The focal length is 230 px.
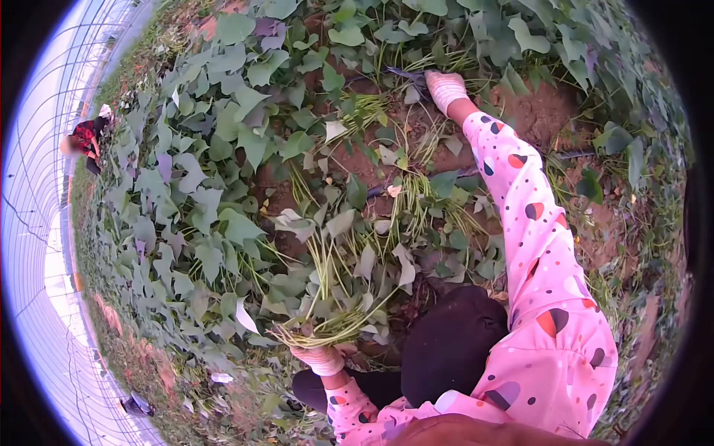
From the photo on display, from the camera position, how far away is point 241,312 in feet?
1.574

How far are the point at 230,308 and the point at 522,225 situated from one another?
64.4cm

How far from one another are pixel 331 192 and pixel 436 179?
0.260m

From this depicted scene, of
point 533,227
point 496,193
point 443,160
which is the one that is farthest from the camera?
point 443,160

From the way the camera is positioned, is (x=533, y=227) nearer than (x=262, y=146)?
Yes

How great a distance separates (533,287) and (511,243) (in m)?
0.081

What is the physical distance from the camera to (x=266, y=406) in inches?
17.87

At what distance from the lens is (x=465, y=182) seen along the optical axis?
20.74 inches

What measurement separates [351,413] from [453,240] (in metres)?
0.415

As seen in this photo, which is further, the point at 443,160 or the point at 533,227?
the point at 443,160

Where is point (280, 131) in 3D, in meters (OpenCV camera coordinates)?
(-0.235, -0.292, 0.682)

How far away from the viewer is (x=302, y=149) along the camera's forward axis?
485 mm

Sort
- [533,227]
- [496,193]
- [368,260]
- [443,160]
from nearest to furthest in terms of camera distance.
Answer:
[533,227], [496,193], [368,260], [443,160]

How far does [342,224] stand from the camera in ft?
1.473

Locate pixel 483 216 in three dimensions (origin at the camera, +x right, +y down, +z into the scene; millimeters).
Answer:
(330, -11, 508)

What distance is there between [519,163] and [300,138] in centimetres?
43.0

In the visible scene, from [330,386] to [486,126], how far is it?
549mm

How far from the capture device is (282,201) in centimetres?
74.3

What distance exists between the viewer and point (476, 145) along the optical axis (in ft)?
1.140

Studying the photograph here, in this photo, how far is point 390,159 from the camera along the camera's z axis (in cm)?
55.3

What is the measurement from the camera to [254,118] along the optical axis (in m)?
0.372

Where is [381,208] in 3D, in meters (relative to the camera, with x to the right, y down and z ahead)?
(0.076, -0.032, 0.599)

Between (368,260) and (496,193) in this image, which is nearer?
(496,193)
